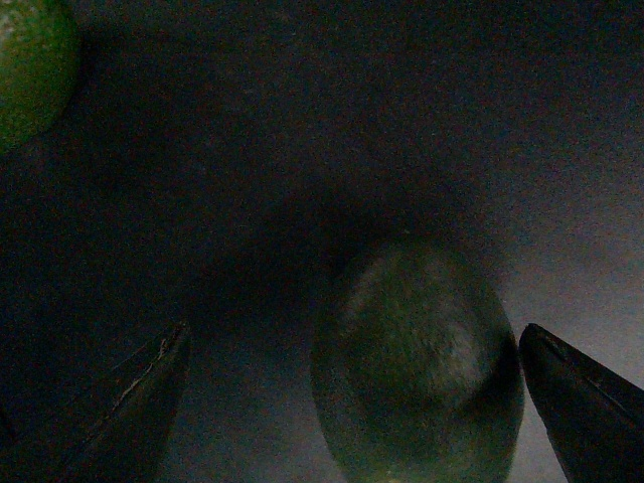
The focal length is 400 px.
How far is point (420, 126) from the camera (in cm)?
15.0
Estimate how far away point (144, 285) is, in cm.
17.7
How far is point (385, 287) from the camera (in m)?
0.10
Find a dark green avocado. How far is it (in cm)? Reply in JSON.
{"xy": [418, 363], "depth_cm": 8.6}
